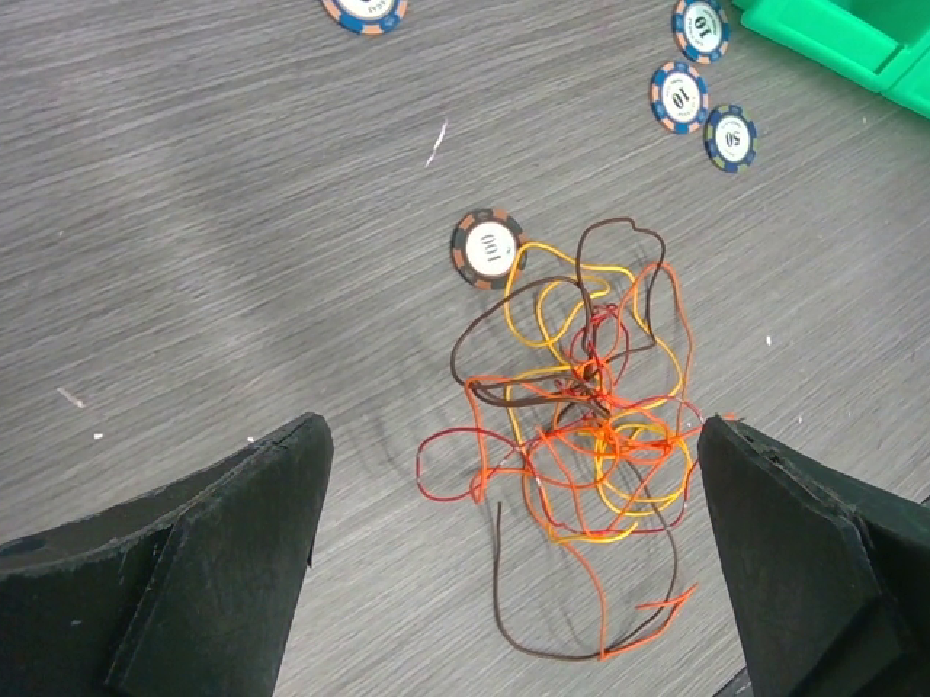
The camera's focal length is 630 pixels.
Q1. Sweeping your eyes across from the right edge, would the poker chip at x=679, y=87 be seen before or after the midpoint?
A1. before

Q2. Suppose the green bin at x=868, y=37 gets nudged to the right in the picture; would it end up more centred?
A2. no

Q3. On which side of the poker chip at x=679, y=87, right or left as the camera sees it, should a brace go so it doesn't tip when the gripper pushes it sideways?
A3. right

